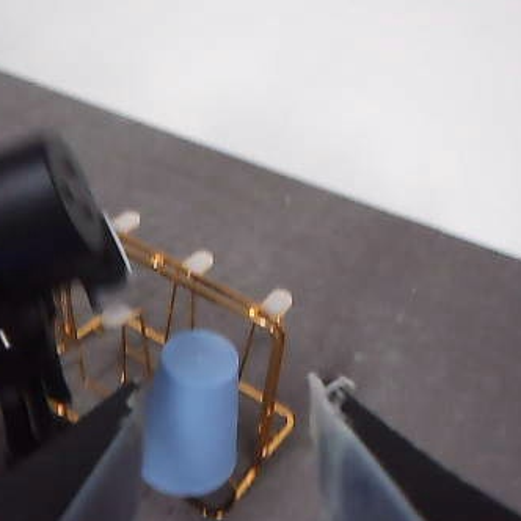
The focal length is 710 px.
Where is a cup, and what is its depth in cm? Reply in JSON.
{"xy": [192, 404], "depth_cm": 48.7}
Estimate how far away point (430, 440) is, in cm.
64.6
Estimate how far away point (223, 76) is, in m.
0.924
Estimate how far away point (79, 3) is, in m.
0.964
